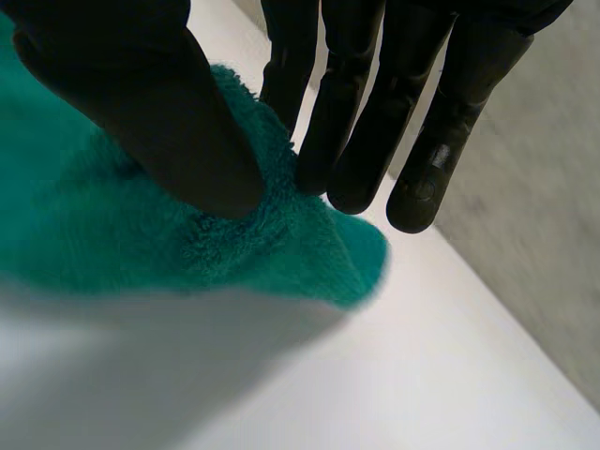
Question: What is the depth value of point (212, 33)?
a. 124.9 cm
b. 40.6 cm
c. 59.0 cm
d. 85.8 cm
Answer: c.

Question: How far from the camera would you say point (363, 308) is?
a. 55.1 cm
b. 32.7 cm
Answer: b.

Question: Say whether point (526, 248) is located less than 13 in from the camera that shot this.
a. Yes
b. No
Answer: b.

